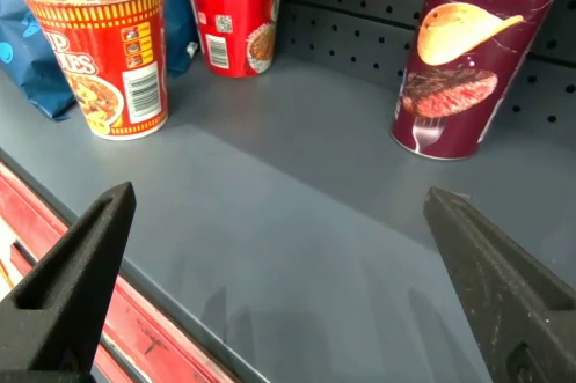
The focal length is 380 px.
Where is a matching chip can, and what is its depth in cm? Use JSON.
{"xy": [474, 36], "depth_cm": 21.9}
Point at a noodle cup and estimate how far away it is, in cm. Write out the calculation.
Pixel: (238, 24)
Opposite edges: (201, 38), (275, 38)
Size in the image = 275 - 201 = 74 px
Actual size ~ 6.8 cm
Depth = focal length * actual size / size in the image = 380 * 6.8 / 74 = 34.9 cm
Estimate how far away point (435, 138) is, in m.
0.270
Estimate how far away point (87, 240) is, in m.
0.097
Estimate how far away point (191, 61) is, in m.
0.381
